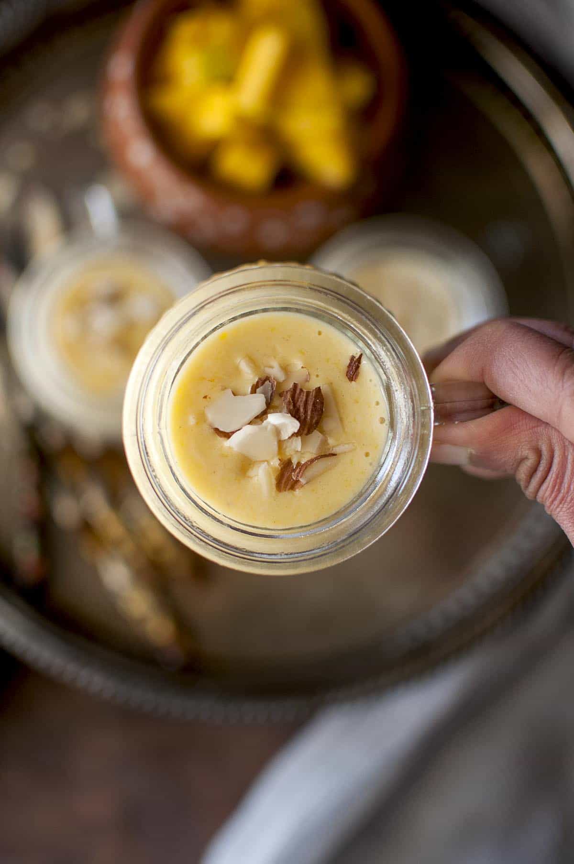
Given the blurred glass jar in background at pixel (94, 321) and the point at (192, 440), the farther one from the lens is the blurred glass jar in background at pixel (94, 321).
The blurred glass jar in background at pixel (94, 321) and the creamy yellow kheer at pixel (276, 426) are 135mm apart.
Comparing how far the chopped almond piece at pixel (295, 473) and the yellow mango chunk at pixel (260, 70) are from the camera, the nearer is the chopped almond piece.
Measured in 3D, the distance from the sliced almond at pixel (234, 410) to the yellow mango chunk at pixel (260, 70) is 116mm.
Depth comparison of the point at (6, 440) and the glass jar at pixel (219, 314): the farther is the point at (6, 440).
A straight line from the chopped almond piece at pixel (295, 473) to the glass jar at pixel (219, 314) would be 46mm long.
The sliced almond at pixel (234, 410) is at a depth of 273mm.
